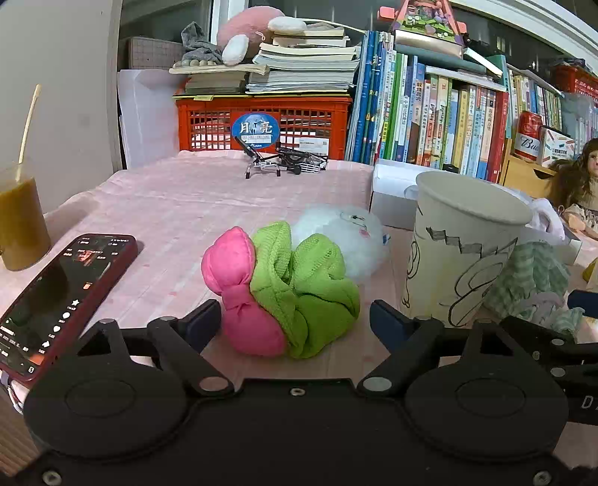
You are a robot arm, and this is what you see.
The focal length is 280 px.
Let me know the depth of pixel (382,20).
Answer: ~51.5 cm.
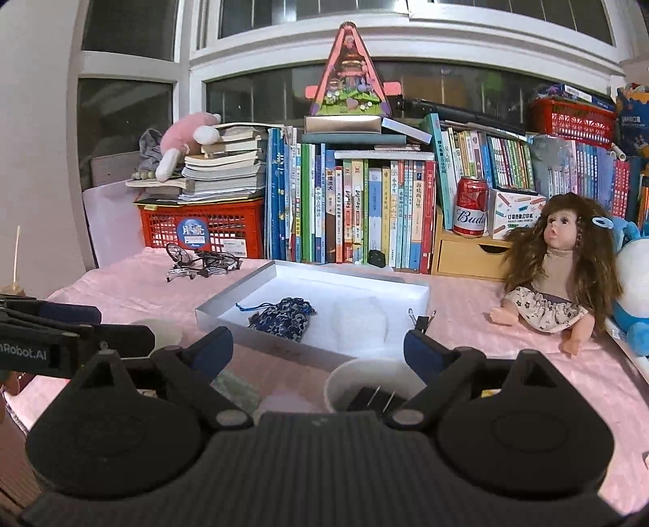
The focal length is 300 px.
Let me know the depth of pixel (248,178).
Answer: ~60.0 cm.
